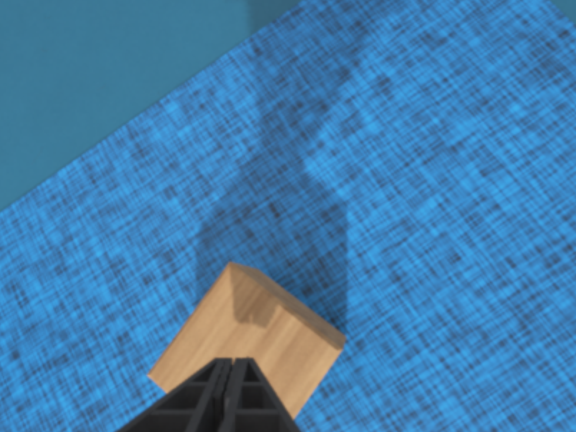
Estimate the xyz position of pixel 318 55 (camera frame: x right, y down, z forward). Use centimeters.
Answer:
(1.6, -8.5, 23.2)

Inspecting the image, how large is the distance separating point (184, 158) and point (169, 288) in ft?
0.22

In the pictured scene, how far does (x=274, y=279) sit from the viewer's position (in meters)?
0.21

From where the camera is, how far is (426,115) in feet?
0.71

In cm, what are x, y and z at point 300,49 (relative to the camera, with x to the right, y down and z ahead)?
(0.7, -8.9, 23.4)

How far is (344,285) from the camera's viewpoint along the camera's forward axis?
0.687 feet

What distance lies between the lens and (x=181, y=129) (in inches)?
9.33

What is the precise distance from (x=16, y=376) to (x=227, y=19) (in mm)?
221

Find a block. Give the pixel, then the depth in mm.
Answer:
(255, 334), 160 mm

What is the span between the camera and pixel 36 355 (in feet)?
0.74

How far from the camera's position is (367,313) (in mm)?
206

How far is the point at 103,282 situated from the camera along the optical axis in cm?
22.8

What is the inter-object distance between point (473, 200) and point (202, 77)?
6.04 inches

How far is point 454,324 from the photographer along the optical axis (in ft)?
0.65

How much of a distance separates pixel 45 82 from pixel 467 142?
23.9 centimetres
